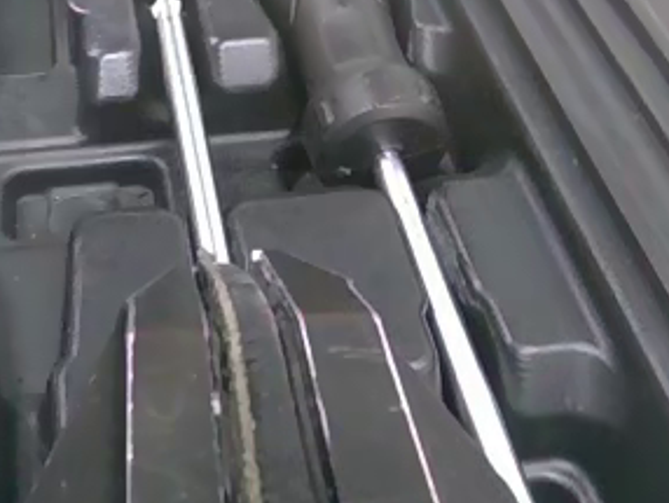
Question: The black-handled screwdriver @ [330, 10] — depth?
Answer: Maybe 14.4 cm.

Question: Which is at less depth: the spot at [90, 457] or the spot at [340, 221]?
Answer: the spot at [90, 457]

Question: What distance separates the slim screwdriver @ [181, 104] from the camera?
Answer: It's roughly 13.9 cm from the lens.

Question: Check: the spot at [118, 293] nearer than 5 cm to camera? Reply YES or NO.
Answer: NO.

